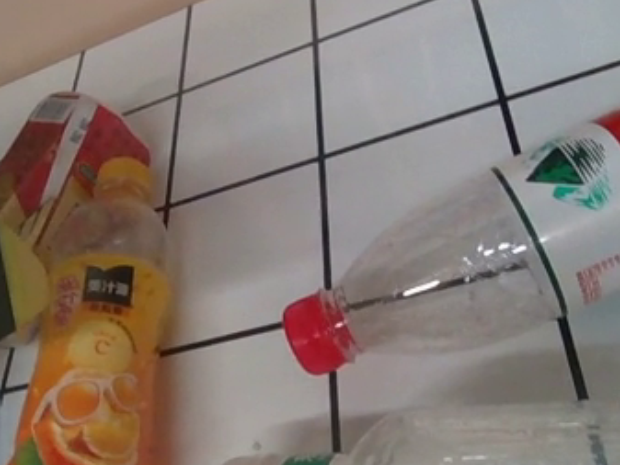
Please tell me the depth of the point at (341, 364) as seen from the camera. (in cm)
About 29.3 centimeters

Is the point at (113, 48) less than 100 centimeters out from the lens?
Yes

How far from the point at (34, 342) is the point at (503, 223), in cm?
About 28.2 centimeters

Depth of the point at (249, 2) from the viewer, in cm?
About 52.2 centimeters

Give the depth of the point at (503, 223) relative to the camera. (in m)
About 0.261 meters

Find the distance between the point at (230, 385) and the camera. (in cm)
About 34.2 centimeters

